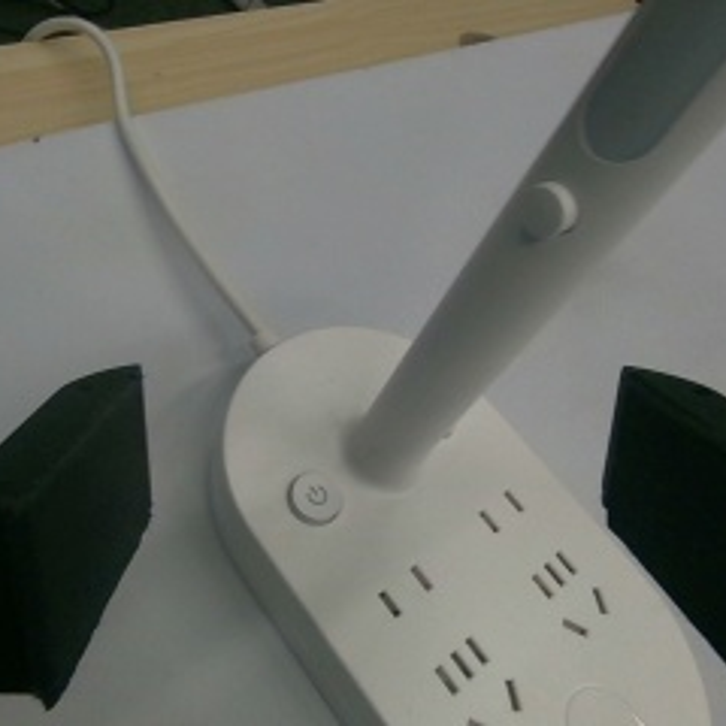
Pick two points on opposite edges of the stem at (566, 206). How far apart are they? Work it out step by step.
Physical span ≈ 2.1 cm
Edge pixels: (526, 169), (611, 247)
Span in pixels = √((611 − 526)² + (247 − 169)²) = 115 px
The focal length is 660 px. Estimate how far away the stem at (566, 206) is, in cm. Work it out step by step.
Depth = focal length × physical span / span in pixels = 660 × 2.1 / 115 = 12.1 cm
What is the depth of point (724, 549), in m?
0.077
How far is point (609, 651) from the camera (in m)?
0.191
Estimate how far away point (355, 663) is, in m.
0.171
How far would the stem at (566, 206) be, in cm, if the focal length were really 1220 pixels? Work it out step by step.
Depth = focal length × physical span / span in pixels = 1220 × 2.1 / 115 = 22.3 cm
